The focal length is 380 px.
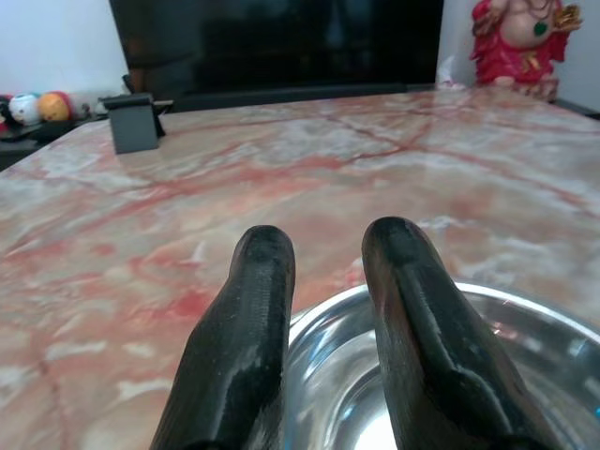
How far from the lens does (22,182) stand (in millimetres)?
511

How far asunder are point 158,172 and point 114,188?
6.1 cm

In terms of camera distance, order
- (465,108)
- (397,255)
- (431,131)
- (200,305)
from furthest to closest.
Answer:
(465,108) → (431,131) → (200,305) → (397,255)

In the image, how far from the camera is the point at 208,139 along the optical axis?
0.61 metres

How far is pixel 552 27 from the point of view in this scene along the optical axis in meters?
1.20

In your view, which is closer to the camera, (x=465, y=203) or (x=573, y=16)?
(x=465, y=203)

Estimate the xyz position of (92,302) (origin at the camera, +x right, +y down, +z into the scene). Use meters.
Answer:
(-0.155, 0.056, 0.276)

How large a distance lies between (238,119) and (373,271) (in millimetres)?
662

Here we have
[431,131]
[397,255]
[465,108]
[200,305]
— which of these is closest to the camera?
[397,255]

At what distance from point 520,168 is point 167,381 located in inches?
16.18

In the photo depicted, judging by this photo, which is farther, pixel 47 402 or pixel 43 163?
pixel 43 163

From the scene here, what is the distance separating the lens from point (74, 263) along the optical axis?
0.32 meters

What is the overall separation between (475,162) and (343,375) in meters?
0.36

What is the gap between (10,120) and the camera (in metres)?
1.44

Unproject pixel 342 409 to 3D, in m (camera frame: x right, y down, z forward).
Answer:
(0.017, 0.083, 0.172)

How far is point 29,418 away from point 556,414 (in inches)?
10.04

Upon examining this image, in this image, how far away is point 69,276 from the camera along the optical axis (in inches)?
12.07

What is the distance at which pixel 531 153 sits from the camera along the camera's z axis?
0.46 m

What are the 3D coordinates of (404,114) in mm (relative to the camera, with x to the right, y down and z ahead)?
(172, -190, 652)

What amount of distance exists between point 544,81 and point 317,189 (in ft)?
4.06

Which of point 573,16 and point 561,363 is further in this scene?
point 573,16

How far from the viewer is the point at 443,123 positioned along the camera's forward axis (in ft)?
1.94

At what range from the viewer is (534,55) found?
1.25 m
